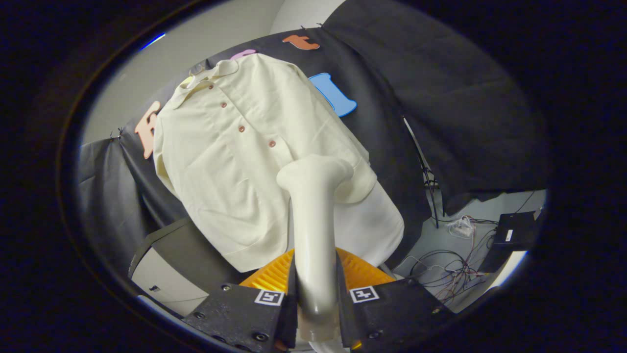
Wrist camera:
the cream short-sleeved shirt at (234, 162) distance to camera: 29.0 centimetres
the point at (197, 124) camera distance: 27.2 centimetres
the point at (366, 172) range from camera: 31.2 centimetres
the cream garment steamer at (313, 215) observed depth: 13.2 centimetres
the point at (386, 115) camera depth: 68.6 centimetres
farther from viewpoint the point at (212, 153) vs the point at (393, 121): the point at (393, 121)
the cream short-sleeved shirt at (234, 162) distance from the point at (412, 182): 92.3 centimetres
